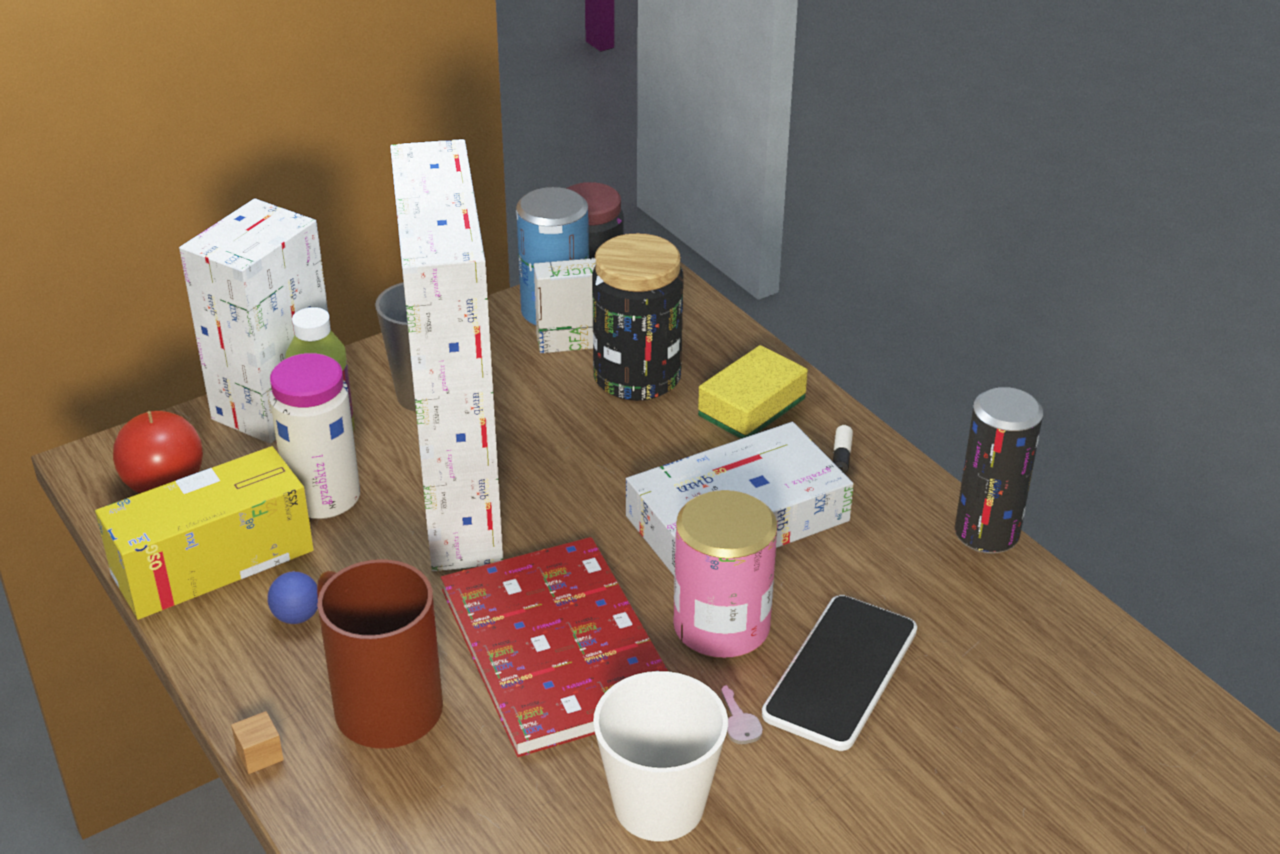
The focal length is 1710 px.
How far does the box @ (250,305) lie from the point of view of this shot in m?
~1.40m.
Does the jar @ (316,431) fall at a range of less than 0.7m from the camera?
No.
Please identify which of the cup @ (660,738) and the sponge @ (752,392) is nearest the camera.
The cup.
How far is pixel (350,334) from me, looking through this camera in m?
~2.03m.
